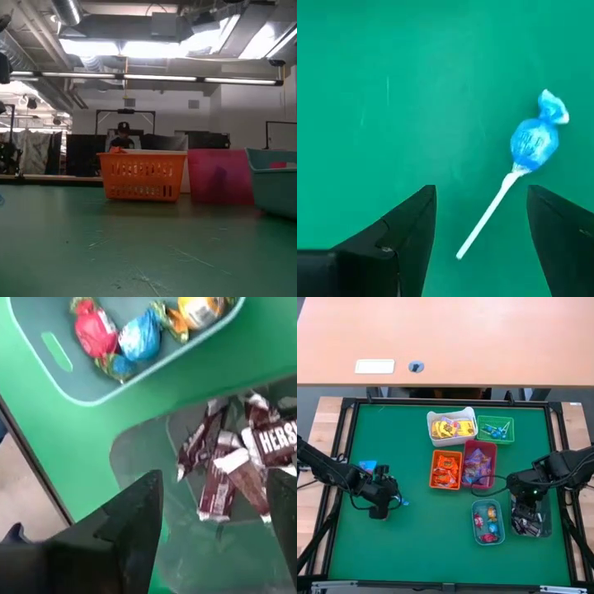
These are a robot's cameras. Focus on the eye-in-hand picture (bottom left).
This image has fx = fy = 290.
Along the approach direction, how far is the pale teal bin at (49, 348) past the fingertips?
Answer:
14.1 centimetres
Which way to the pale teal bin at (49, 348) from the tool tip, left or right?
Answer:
Left
